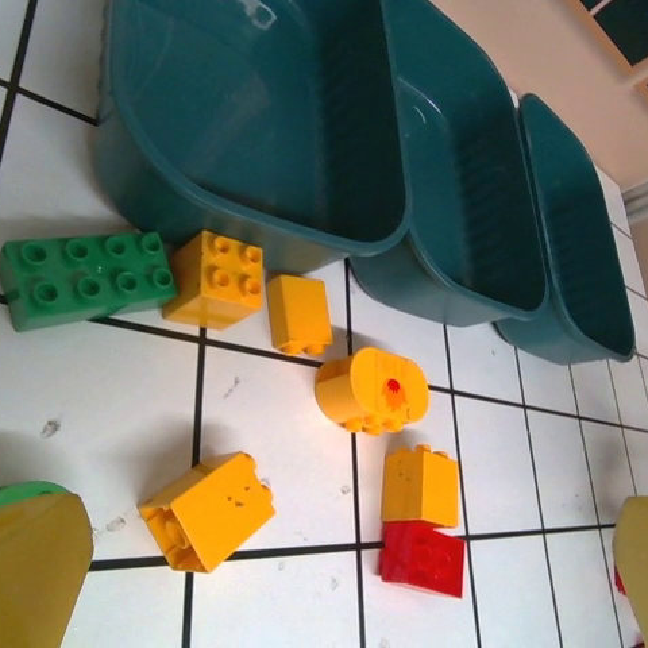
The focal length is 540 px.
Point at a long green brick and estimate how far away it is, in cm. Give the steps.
Location: (83, 277)
Edges: (79, 236), (93, 317)
Apparent span = √((93 − 79)² + (317 − 236)²) = 82 px
True span ≈ 3.3 cm
Depth = focal length × true span / apparent span = 540 × 3.3 / 82 = 21.7 cm
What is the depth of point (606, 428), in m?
0.55
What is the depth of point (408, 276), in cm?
32.0
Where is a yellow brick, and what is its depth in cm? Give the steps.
Location: (207, 509)
Edges: (159, 548), (261, 480)
Apparent span = √((261 − 159)² + (548 − 480)²) = 123 px
True span ≈ 5.0 cm
Depth = focal length × true span / apparent span = 540 × 5.0 / 123 = 22.0 cm
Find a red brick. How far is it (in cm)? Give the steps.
Location: (425, 558)
Edges: (416, 586), (430, 524)
Apparent span = √((430 − 416)² + (586 − 524)²) = 64 px
True span ≈ 3.3 cm
Depth = focal length × true span / apparent span = 540 × 3.3 / 64 = 27.8 cm
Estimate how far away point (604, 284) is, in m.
0.53
